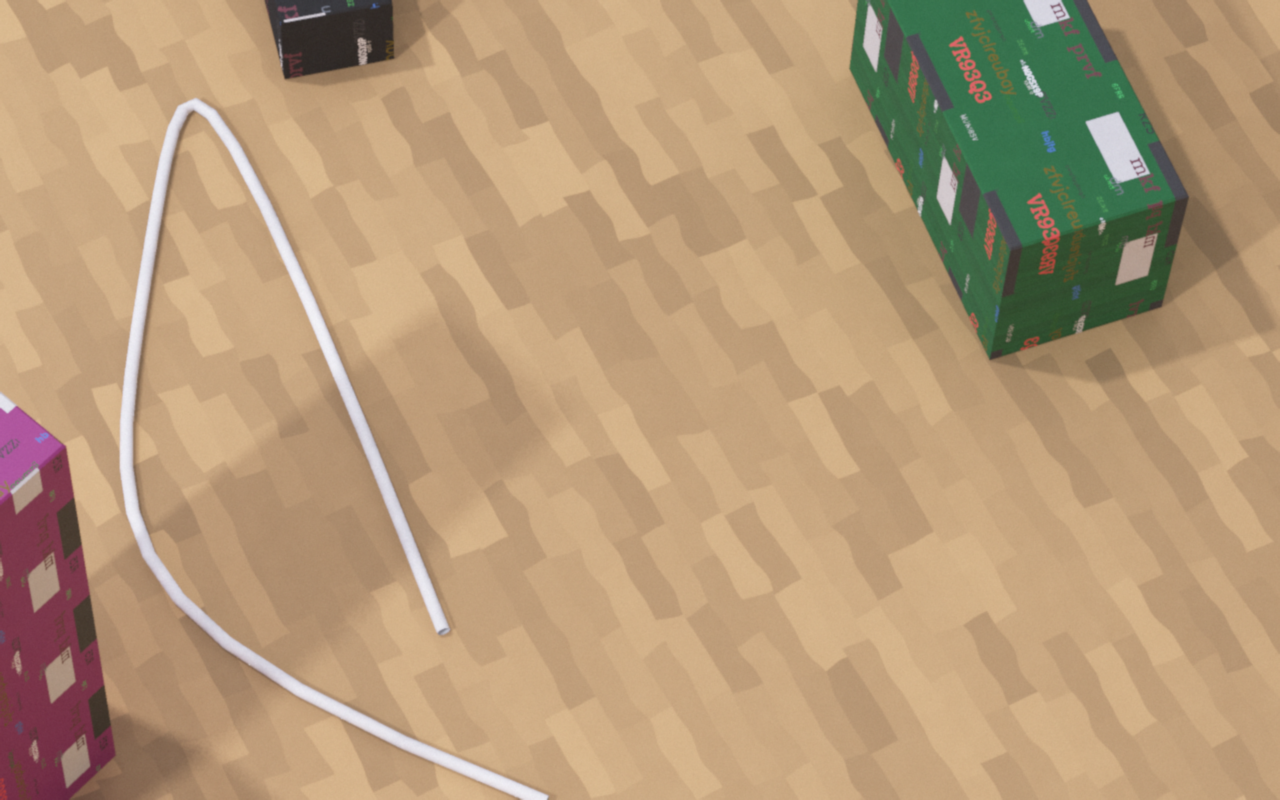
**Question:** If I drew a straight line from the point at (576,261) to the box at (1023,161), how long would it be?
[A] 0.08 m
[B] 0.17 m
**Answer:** [B]

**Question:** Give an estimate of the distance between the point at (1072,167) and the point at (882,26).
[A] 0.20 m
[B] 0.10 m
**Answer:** [B]

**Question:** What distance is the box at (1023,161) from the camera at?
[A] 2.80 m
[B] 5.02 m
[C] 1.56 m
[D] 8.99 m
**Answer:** [C]

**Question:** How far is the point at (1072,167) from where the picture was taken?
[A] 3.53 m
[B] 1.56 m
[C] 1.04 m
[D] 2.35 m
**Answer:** [B]

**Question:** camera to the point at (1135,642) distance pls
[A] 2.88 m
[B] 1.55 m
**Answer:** [B]

